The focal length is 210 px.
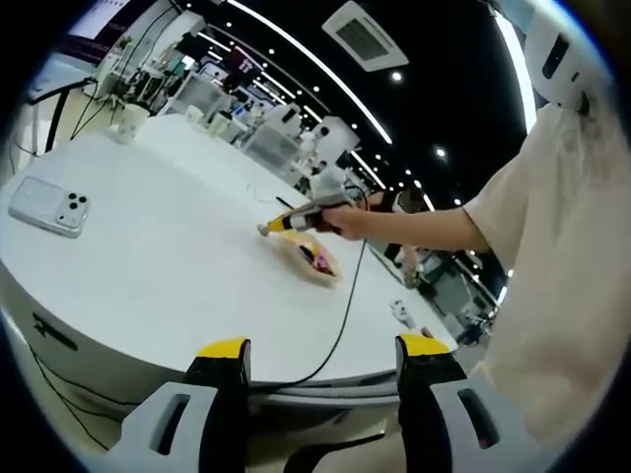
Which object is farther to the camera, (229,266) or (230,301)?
(229,266)

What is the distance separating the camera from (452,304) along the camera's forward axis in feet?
14.685

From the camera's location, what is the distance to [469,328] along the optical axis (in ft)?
12.408

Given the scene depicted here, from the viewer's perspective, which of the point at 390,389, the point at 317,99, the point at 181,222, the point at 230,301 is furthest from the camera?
the point at 317,99

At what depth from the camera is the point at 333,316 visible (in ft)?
1.417

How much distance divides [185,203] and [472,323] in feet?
18.815

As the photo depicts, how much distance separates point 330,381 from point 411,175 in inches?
214.59

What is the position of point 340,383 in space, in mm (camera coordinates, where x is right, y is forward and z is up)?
(36, 288, -237)

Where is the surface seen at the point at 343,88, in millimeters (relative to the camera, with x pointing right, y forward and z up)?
(468, 3217, 2944)

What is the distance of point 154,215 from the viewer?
0.253m

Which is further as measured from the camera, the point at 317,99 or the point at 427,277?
the point at 317,99

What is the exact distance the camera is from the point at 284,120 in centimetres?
221.5

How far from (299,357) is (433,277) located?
219.6cm

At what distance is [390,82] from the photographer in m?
2.542

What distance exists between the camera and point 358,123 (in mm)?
5007

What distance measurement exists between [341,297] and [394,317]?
335 millimetres

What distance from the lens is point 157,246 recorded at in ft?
0.728
